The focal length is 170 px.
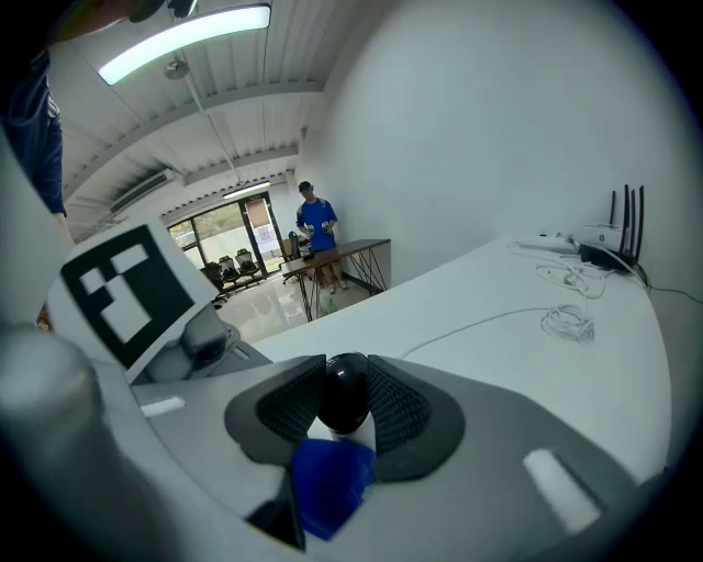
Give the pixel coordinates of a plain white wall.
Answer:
(493, 111)

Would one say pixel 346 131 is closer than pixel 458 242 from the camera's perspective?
No

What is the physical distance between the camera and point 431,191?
3.010 feet

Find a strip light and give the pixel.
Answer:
(187, 32)

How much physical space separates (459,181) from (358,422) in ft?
3.467

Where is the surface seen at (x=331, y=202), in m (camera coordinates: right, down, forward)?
(-0.298, -1.095, 2.317)

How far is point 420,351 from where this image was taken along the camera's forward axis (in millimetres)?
231

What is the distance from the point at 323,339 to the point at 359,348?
0.278 feet

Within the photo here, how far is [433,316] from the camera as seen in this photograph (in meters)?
0.300

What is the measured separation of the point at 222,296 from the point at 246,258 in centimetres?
120.6

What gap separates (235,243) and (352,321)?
16.453 feet

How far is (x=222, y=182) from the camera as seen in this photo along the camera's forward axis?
3085mm

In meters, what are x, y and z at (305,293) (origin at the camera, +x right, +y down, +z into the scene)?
(-0.453, 0.172, 1.610)

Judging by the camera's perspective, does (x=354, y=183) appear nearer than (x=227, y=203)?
Yes

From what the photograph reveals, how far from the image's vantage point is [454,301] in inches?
12.69

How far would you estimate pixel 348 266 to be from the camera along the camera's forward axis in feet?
8.527

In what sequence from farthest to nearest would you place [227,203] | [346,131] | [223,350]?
1. [227,203]
2. [346,131]
3. [223,350]

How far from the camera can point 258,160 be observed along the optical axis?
8.564 ft

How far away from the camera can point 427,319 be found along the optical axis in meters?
0.296
